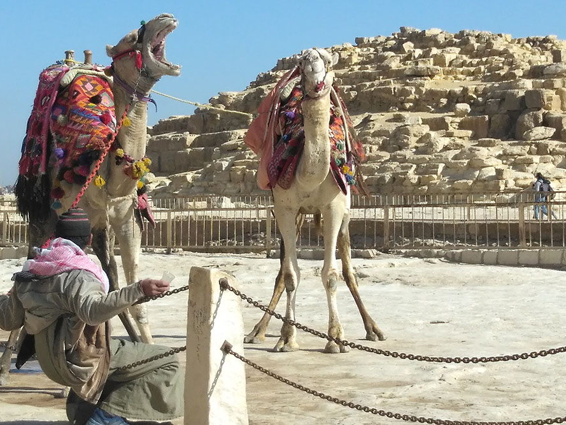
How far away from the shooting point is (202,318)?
4.96m

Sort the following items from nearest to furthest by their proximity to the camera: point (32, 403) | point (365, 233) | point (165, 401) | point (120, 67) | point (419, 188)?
point (165, 401), point (32, 403), point (120, 67), point (365, 233), point (419, 188)

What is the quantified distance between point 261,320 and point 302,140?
72.0 inches

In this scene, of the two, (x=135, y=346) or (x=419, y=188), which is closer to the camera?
(x=135, y=346)

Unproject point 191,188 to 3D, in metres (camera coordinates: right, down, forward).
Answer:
(-4.24, -1.12, 43.52)

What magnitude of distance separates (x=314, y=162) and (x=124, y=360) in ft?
11.3

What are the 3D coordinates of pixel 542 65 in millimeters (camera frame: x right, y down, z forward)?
(13280, -7520, 48361)

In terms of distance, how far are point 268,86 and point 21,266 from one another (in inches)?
1668

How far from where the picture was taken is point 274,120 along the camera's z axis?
9.01 meters

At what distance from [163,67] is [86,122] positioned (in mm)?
727

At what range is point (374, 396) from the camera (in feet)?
20.0

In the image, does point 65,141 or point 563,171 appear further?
point 563,171

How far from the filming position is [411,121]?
146 ft

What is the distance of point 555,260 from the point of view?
629 inches

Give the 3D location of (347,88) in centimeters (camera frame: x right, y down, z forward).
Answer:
(366, -704, 5376)

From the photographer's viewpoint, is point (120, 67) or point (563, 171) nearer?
point (120, 67)

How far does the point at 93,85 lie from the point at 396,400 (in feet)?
11.2

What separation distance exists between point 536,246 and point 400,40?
51.9 metres

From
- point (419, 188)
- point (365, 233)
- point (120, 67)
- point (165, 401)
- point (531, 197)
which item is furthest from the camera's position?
point (419, 188)

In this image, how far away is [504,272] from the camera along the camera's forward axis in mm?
13855

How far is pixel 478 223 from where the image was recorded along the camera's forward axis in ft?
68.2

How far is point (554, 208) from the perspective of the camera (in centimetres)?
2321

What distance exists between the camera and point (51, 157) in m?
7.37
